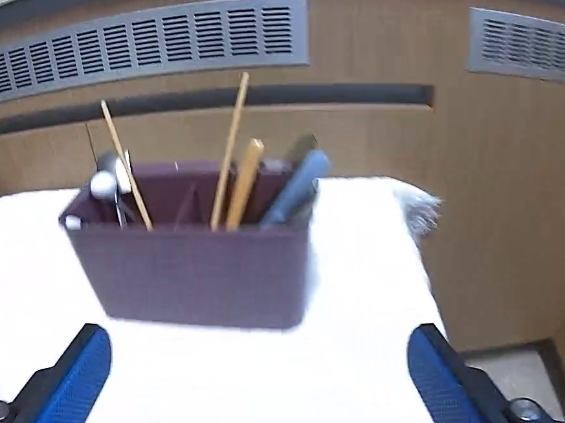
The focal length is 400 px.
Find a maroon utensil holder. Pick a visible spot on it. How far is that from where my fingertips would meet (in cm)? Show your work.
Where the fingertips would meet: at (261, 325), depth ≈ 12.9 cm
Maroon utensil holder: at (244, 277), depth ≈ 27.5 cm
Ahead = object depth - fingertip depth = 27.5 - 12.9 = 14.6 cm
Right of the fingertips ≈ -1.0 cm
Down from the fingertips ≈ 0.6 cm
Total distance = √(ahead² + right² + down²) = √(14.6² + (-1.0)² + 0.6²) = 14.6 cm
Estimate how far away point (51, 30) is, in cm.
40.5
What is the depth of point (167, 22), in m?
0.403
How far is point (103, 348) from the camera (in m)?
0.104
